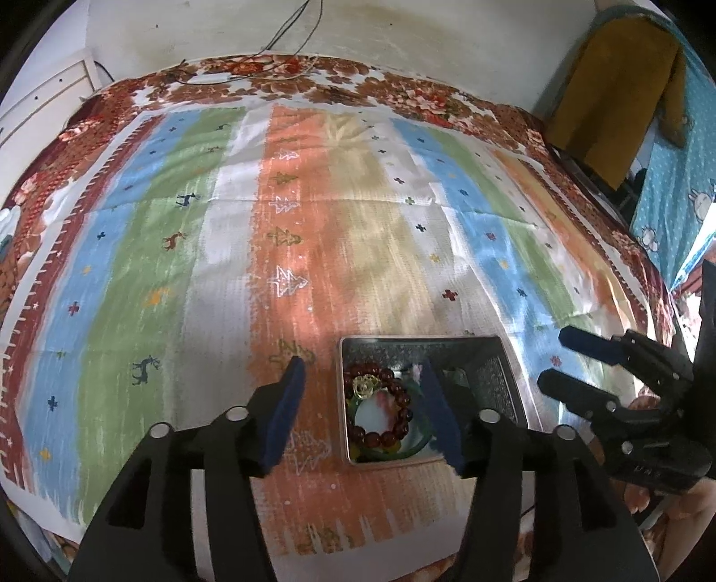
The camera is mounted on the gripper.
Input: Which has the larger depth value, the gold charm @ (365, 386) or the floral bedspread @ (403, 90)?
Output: the floral bedspread
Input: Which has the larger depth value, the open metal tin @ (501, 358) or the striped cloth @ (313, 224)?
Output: the striped cloth
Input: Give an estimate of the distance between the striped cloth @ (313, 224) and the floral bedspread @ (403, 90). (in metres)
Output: 0.790 m
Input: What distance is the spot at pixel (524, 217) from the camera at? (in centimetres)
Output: 52.2 cm
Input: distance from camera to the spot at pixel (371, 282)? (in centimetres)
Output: 30.6 cm
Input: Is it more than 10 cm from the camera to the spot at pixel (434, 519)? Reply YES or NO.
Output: YES
